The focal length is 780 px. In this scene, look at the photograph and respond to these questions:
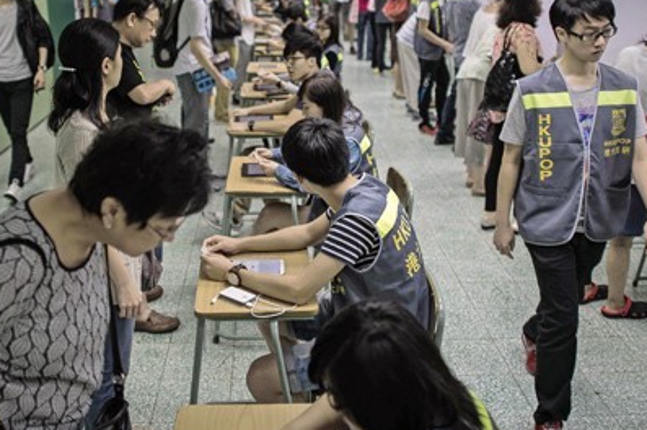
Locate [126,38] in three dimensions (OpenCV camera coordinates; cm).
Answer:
(-99, -89, 384)

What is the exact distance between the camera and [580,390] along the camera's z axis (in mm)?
3457

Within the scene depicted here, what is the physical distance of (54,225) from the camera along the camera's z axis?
1418 millimetres

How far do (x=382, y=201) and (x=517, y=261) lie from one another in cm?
272

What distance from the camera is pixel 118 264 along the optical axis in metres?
2.36

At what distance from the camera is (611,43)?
5.91 meters

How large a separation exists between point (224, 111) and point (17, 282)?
23.1 feet

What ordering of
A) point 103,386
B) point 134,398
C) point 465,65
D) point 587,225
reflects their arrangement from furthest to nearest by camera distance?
point 465,65
point 134,398
point 587,225
point 103,386

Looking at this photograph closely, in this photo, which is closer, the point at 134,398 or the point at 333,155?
the point at 333,155

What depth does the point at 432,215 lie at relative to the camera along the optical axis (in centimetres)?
554

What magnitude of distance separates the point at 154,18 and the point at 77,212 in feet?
8.70

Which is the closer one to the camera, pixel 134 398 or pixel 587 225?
pixel 587 225

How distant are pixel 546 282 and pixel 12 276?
1.97m

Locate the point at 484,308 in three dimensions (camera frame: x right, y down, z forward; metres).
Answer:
(0.84, 0.49, 4.18)

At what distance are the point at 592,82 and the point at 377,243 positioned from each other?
3.39 feet

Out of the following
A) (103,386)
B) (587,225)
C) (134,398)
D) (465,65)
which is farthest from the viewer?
(465,65)

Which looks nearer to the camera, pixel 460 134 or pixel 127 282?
pixel 127 282

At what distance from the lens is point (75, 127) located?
2487 millimetres

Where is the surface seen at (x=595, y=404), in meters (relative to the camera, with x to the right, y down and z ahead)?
(1.13, 0.79, 3.35)

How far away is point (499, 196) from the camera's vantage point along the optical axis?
288cm

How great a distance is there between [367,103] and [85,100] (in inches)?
273

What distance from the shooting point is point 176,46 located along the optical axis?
567cm

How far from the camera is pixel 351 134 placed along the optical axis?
3.56 metres
